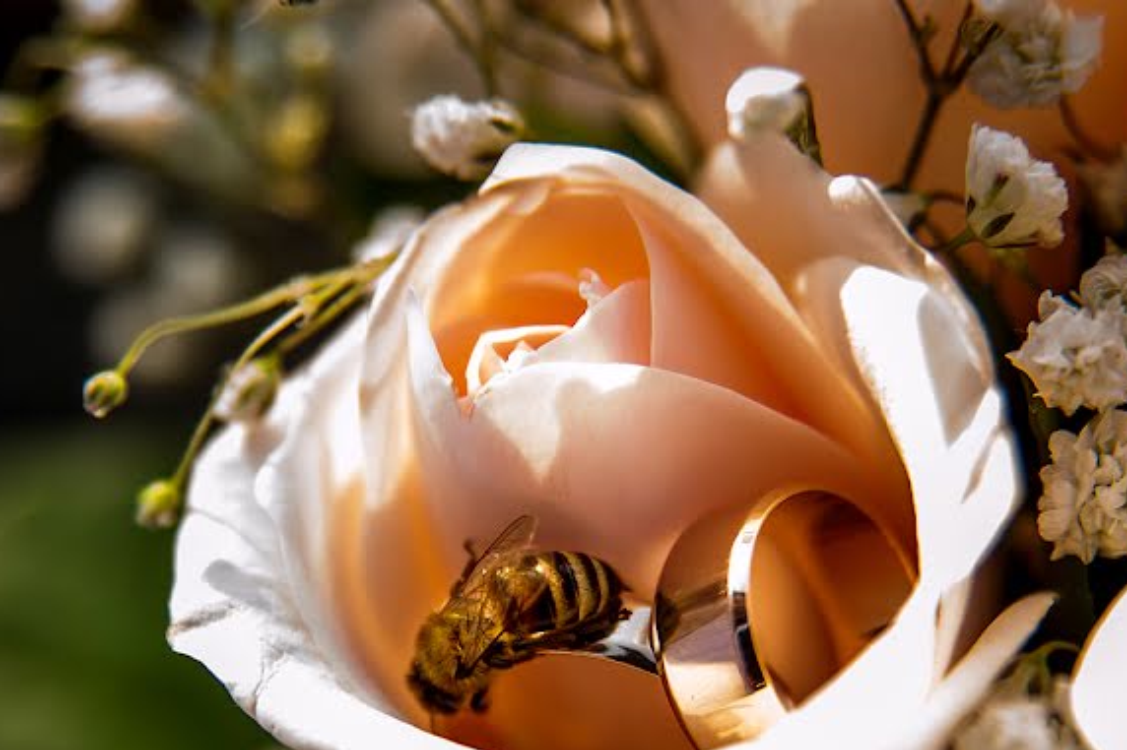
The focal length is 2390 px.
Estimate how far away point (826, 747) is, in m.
0.145
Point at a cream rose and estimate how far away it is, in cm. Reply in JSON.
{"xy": [615, 461], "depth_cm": 16.3}
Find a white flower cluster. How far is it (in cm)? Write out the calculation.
Pixel: (1100, 384)
Endpoints: (1096, 262), (1096, 554)
Apparent span = 554 − 262 = 292 px
Real span ≈ 1.9 cm
Distance from the camera = focal length × real span ÷ apparent span = 2390 × 1.9 ÷ 292 = 15.6 cm
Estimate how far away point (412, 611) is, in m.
0.182
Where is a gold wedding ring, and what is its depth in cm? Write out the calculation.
Pixel: (726, 619)
Endpoints: (666, 693), (860, 512)
Apparent span = √((860 − 666)² + (693 − 512)²) = 265 px
Real span ≈ 1.8 cm
Distance from the camera = focal length × real span ÷ apparent span = 2390 × 1.8 ÷ 265 = 16.2 cm
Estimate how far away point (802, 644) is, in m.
0.166
